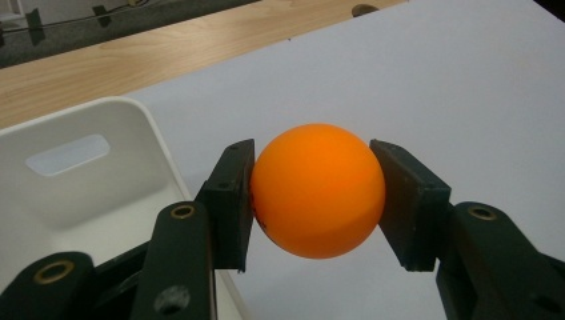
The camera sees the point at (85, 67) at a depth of 0.313 m.
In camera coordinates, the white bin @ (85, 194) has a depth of 0.196 m.
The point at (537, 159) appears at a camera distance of 0.295 m.
